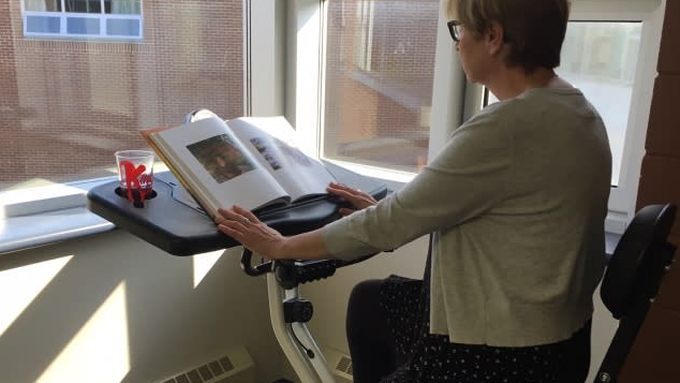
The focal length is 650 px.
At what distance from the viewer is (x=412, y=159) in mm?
2251

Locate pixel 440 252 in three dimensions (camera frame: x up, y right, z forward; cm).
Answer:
(-11, 17, 113)

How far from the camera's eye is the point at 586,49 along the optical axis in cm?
187

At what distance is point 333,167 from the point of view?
1622mm

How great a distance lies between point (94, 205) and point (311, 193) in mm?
442

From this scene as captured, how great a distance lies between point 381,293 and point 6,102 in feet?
3.75

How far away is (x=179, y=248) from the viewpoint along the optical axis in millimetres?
1131

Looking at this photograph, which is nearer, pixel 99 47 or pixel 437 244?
pixel 437 244

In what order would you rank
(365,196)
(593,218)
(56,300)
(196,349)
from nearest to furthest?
(593,218)
(365,196)
(56,300)
(196,349)

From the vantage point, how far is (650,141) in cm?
152

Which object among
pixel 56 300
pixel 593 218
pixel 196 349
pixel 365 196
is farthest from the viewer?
pixel 196 349

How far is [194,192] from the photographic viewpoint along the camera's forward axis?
48.1 inches

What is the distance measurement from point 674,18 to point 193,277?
1.55 metres

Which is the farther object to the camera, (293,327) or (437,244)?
(293,327)

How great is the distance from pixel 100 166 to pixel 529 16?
4.70ft

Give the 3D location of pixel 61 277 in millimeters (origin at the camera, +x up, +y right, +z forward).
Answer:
(-237, -769, 1781)

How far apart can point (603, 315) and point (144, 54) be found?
1564 mm

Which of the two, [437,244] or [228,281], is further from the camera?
[228,281]

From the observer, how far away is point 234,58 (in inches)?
89.7

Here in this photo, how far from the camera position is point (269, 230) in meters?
1.21

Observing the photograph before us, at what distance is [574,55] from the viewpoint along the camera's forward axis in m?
1.89

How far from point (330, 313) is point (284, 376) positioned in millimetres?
348

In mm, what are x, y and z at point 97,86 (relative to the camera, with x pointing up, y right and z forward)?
(318, -734, 1937)
